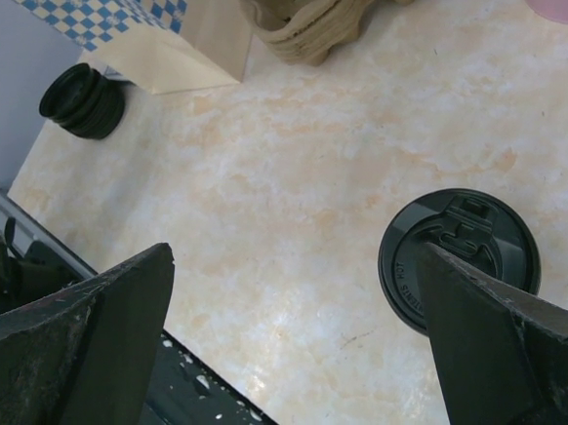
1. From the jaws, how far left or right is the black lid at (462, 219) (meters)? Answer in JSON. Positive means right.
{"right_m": 0.093}
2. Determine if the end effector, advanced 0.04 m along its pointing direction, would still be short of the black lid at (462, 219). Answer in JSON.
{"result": true}
